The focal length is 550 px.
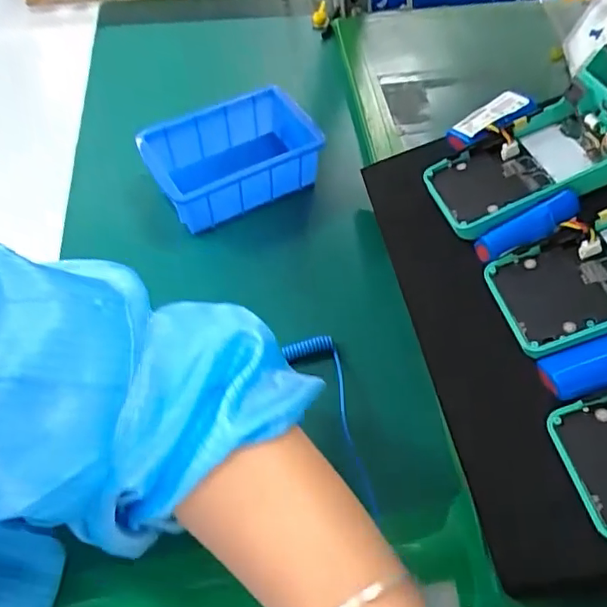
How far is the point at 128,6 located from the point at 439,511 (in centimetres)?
60.0

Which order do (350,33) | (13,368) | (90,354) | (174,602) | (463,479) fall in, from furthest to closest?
1. (350,33)
2. (463,479)
3. (174,602)
4. (90,354)
5. (13,368)

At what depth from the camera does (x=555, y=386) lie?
317 mm

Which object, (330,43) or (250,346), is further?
(330,43)

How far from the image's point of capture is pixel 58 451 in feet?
0.656

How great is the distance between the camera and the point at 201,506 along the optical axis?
250 millimetres

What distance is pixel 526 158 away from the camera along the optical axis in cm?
41.5

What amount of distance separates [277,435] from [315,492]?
0.110 feet

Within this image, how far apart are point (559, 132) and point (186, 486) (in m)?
0.383

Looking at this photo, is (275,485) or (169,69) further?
(169,69)

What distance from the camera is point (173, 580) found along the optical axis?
12.79 inches

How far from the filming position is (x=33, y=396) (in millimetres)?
200

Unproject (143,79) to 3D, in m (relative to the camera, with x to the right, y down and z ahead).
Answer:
(-0.183, -0.256, 0.626)

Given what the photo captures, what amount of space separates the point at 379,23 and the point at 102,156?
15.08 inches

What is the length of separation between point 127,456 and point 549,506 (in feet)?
0.817

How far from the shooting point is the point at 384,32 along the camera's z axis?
0.595m

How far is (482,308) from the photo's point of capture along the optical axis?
0.404 meters

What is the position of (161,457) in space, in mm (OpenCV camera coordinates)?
(-59, 64, 227)

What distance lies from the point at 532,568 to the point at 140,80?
1.984ft

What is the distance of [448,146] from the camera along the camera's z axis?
468 mm

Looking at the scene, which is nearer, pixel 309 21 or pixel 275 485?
pixel 275 485

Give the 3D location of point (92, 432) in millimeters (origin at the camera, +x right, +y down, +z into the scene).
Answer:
(-81, 50, 210)

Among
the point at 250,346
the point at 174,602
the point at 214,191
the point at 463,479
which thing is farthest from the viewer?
the point at 214,191
